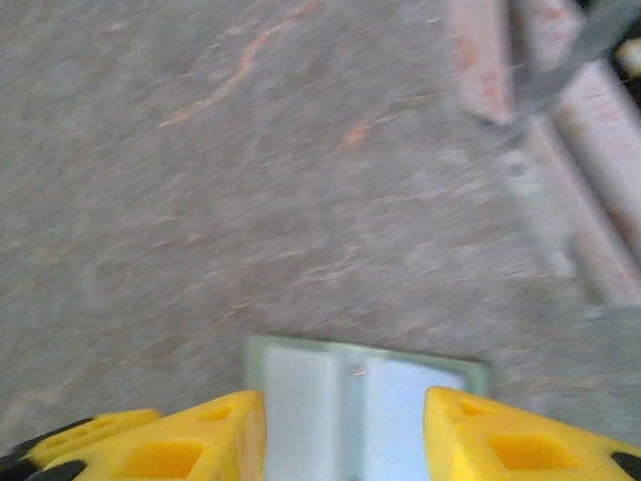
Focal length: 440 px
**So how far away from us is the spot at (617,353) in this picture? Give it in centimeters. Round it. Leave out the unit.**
20

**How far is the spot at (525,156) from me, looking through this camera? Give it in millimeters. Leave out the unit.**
226

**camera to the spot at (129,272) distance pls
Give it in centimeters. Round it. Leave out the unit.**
40

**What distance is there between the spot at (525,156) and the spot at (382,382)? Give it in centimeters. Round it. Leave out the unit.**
15

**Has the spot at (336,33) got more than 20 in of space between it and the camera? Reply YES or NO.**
NO

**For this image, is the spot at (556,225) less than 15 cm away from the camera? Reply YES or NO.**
NO

